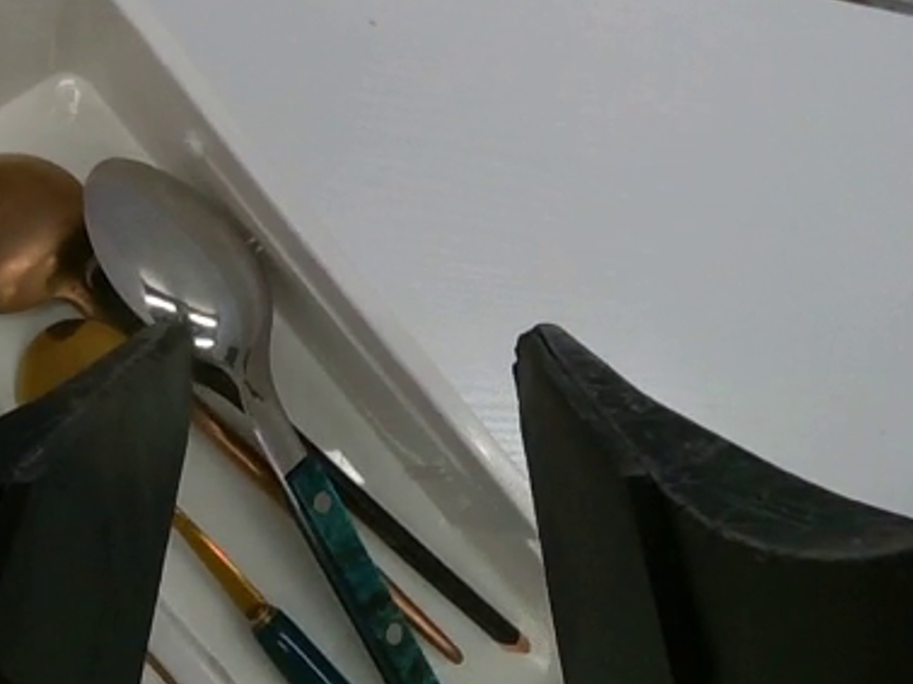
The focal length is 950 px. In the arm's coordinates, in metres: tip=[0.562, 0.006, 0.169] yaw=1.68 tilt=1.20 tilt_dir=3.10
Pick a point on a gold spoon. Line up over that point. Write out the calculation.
Gold spoon: at (71, 346)
Where the gripper would land: (212, 413)
Gap right in the picture: about -0.039 m
Gap up in the picture: about 0.016 m
Picture right, in the arm's axes = (cos(yaw), sin(yaw)) = (cos(1.68), sin(1.68)) = (-0.109, 0.994)
Picture up, in the arm's axes = (-sin(yaw), cos(yaw)) = (-0.994, -0.109)
Move = gap right * picture right + gap up * picture up = -0.039 * (-0.109, 0.994) + 0.016 * (-0.994, -0.109) = (-0.012, -0.041) m
Target = tip + move = (0.562, 0.006) + (-0.012, -0.041) = (0.550, -0.035) m
Length of the move = sqrt((-0.012)^2 + (-0.041)^2) = 0.043 m
Lined up before moving (within 0.02 m)? 0.043 >= 0.02, so no
